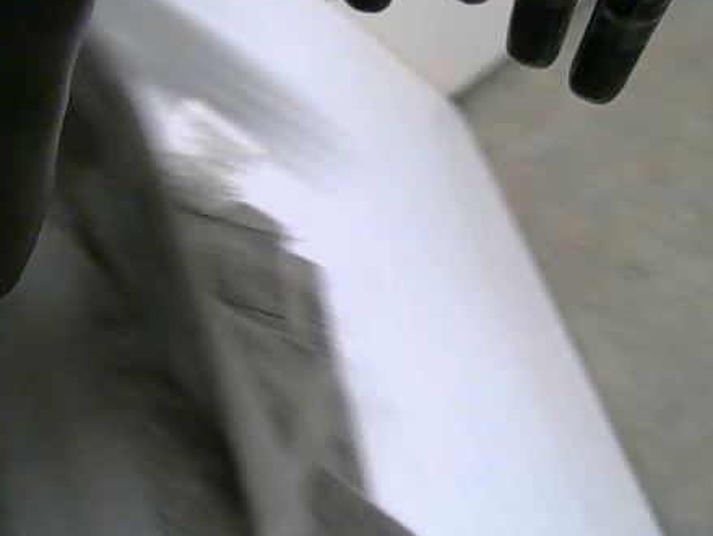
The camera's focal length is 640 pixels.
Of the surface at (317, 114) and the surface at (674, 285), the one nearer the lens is the surface at (317, 114).
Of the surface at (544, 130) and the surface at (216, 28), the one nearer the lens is the surface at (216, 28).
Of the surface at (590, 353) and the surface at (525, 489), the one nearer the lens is the surface at (525, 489).
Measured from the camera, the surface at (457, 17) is 31 in away.
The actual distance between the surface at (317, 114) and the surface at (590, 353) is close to 16 in.
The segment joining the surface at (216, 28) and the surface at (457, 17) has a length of 17 in.
